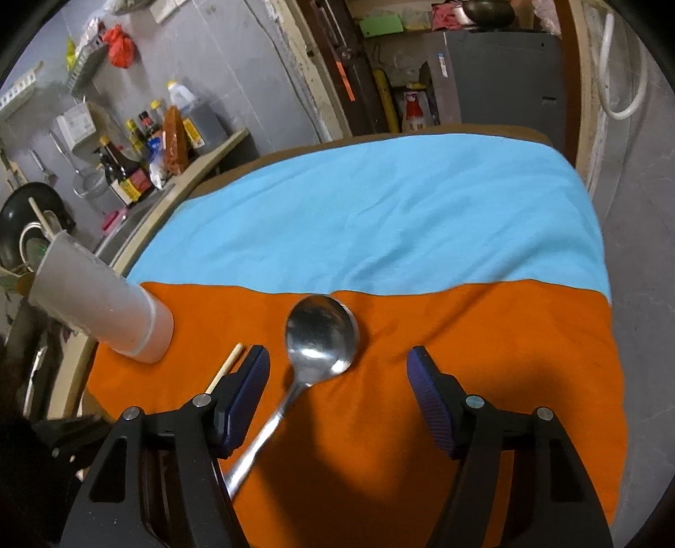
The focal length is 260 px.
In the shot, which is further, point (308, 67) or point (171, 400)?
point (308, 67)

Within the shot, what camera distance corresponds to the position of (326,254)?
6.86 inches

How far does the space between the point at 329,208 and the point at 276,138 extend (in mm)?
561

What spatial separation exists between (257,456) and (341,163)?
8.78 inches

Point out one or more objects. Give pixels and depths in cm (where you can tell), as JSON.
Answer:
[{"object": "spoon", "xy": [317, 342], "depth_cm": 12.4}, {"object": "holder", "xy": [101, 312]}, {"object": "blue cloth", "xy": [380, 219], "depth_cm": 17.0}]

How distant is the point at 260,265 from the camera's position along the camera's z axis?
0.635 feet

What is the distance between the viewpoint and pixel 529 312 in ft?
0.35

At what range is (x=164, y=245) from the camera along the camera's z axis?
268mm

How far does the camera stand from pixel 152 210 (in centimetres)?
45.6

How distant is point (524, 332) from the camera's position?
0.10 meters

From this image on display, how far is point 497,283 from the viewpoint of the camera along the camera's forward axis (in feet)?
0.40

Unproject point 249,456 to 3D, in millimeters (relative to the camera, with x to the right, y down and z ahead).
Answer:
(-45, 92, 109)

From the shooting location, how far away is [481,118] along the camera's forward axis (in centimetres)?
68.4

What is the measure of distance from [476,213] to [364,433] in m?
0.14

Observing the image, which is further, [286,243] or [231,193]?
[231,193]

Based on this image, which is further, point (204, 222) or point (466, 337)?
point (204, 222)

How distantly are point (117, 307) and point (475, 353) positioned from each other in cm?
23.7

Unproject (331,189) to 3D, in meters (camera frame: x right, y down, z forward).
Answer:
(-0.003, -0.075, 0.201)
